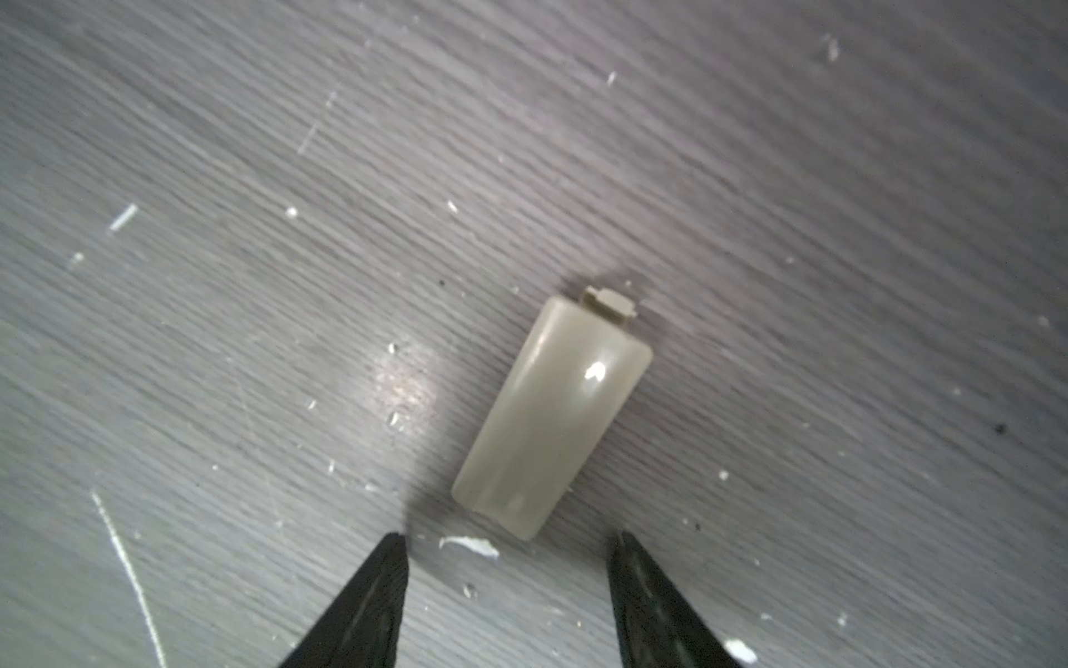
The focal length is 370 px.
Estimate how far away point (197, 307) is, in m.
0.091
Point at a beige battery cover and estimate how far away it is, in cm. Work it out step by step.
Pixel: (513, 481)
Edge pixels: (493, 517), (619, 294)
Apparent span = √((619 - 493)² + (517 - 294)²) = 256 px
True span ≈ 6.1 cm
Depth = focal length × true span / apparent span = 370 × 6.1 / 256 = 8.8 cm
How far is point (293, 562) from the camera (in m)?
0.106
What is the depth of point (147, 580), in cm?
11.2
